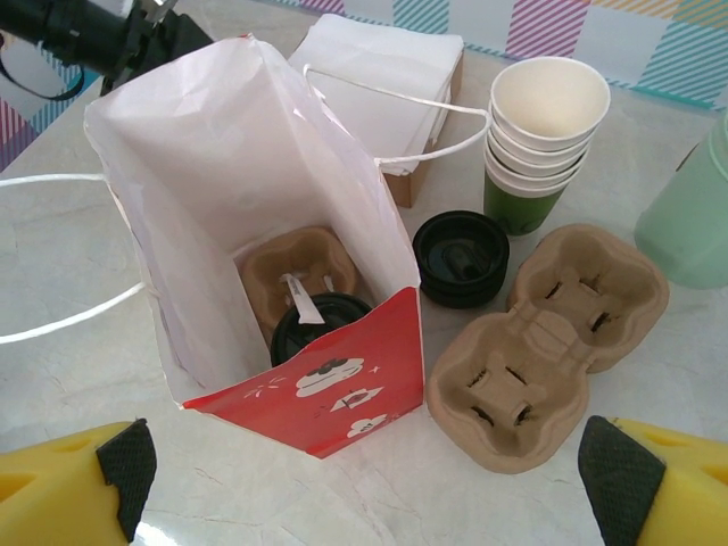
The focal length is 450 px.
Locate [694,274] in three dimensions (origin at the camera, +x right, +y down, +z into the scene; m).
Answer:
(0.320, 0.000, 0.421)

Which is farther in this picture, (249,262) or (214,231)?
(249,262)

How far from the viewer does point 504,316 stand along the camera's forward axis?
35.8 centimetres

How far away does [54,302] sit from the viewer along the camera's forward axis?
52.4cm

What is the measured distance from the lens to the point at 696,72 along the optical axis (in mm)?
521

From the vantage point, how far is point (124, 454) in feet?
0.27

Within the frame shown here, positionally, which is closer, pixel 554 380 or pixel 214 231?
pixel 554 380

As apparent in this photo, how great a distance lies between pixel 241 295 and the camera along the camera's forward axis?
42.4 cm

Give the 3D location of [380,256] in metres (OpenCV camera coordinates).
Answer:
(0.015, -0.012, 0.304)

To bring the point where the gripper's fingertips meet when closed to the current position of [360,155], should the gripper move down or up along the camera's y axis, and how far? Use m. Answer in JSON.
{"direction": "up", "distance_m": 0.097}

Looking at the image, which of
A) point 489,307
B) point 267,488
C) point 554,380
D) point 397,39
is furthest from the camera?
point 397,39

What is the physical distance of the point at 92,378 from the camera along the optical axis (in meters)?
0.47

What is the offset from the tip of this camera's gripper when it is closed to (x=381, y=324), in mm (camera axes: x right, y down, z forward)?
(9, -12, 109)

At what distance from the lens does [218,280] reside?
0.38 meters

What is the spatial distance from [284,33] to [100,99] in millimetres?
495

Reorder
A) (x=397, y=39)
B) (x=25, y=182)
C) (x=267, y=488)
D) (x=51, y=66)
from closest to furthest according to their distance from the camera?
(x=267, y=488) → (x=397, y=39) → (x=25, y=182) → (x=51, y=66)

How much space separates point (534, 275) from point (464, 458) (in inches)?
6.80

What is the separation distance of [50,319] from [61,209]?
0.16 m

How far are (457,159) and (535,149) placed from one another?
20.5 cm

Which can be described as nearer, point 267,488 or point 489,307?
point 267,488

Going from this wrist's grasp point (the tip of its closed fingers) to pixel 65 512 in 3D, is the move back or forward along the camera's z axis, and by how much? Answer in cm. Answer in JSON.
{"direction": "back", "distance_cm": 2.5}

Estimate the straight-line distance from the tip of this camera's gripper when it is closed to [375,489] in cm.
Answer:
33.9

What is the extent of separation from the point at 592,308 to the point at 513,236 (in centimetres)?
12.0

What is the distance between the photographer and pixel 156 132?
0.990 feet

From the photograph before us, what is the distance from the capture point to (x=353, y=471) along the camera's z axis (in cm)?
40.3

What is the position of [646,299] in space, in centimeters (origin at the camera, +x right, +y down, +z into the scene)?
(22.9, 2.0, 35.3)

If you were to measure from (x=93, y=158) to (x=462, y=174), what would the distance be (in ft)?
1.65
